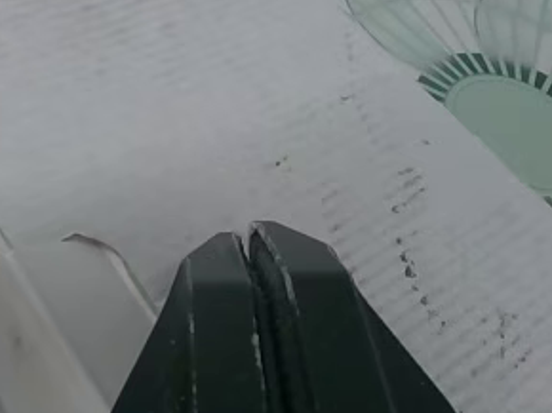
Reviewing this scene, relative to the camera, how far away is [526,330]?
0.117 metres

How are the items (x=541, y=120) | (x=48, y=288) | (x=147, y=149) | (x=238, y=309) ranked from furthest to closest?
(x=541, y=120), (x=147, y=149), (x=48, y=288), (x=238, y=309)

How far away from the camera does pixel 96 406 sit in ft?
0.289

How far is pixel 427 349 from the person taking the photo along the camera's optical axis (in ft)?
0.358

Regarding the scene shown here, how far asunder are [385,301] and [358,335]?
4.2 cm

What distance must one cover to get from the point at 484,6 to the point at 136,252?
4.05 inches

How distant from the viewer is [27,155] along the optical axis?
0.360 feet

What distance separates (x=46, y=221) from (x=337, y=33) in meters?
0.068

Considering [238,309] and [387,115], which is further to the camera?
[387,115]

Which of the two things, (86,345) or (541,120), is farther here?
(541,120)

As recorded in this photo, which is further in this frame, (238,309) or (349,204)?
(349,204)

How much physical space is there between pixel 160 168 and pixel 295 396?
59mm

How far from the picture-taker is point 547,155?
0.140 meters

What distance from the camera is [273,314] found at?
2.96 inches

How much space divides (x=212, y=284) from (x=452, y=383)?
0.045m

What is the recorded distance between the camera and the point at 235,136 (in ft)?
0.408

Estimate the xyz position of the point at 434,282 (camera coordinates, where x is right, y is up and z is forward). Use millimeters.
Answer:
(24, -11, 117)

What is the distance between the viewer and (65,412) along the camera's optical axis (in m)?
0.091

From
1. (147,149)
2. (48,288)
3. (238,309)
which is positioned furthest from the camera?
(147,149)

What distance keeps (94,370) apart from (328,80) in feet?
0.220

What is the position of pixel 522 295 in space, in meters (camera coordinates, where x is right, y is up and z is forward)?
(0.037, -0.014, 0.119)

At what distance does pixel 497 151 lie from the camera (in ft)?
0.448

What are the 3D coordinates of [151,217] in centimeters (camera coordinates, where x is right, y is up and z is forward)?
(-1.9, -0.2, 10.8)
